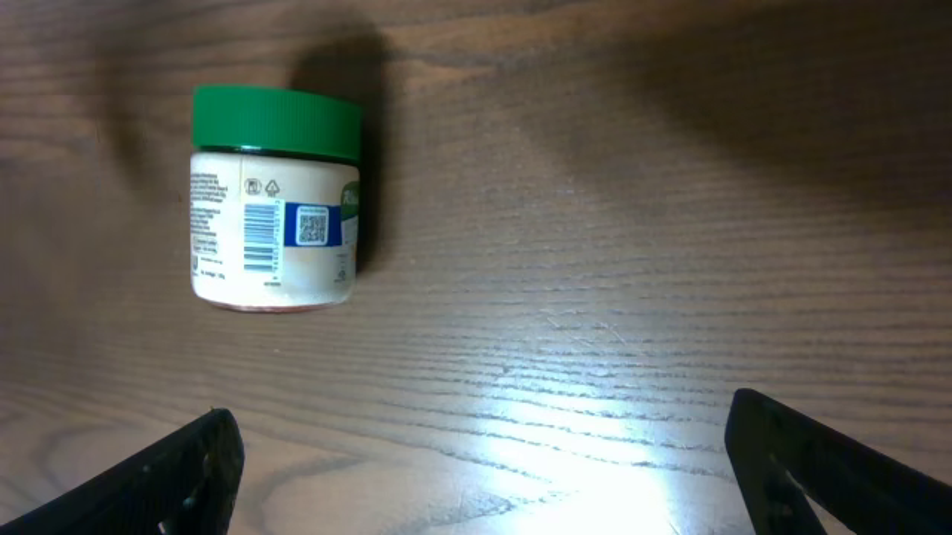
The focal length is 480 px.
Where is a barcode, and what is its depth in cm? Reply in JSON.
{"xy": [262, 214], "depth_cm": 17.7}
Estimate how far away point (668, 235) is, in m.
0.185
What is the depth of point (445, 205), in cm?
21.7
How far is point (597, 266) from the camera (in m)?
0.196
